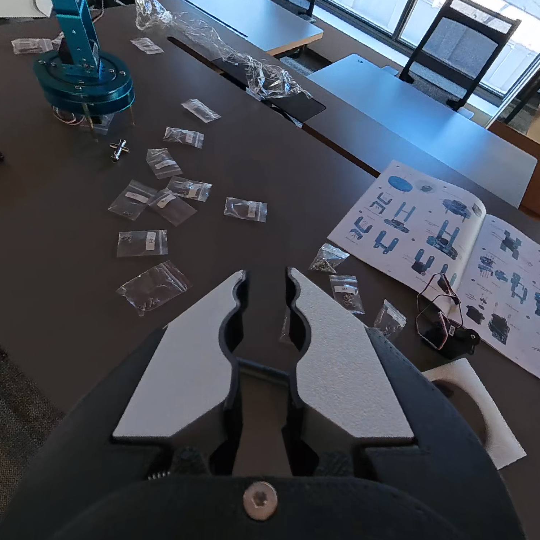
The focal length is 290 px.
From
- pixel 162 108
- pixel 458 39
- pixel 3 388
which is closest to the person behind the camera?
pixel 162 108

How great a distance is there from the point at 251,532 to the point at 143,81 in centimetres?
70.8

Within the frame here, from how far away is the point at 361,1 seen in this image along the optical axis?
309.2 cm

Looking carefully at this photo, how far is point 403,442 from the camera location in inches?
2.34

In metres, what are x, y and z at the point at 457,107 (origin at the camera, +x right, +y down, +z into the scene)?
(1.224, -1.048, 2.020)

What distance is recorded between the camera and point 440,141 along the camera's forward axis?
1542 millimetres

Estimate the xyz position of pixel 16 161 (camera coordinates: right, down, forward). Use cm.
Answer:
(-34.8, -14.6, 41.5)

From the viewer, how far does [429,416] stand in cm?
6.5

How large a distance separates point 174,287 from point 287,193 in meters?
0.25

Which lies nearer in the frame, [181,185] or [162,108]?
[181,185]

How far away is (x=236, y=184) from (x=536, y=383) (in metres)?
0.51

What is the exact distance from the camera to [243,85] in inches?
26.02

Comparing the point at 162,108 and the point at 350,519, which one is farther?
the point at 162,108

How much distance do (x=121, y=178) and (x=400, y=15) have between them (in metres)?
3.60

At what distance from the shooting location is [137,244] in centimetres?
37.9

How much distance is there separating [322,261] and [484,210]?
1.218 feet

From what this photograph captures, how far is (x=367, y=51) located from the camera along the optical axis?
3.00m

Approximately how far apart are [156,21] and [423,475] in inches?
36.10

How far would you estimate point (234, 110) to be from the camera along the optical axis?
59.2 centimetres

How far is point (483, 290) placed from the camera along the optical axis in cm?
45.0

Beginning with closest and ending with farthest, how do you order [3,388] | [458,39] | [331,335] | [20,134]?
[331,335] → [20,134] → [3,388] → [458,39]

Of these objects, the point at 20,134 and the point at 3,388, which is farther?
the point at 3,388

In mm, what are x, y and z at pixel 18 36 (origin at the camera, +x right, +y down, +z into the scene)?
(-465, -427, 582)
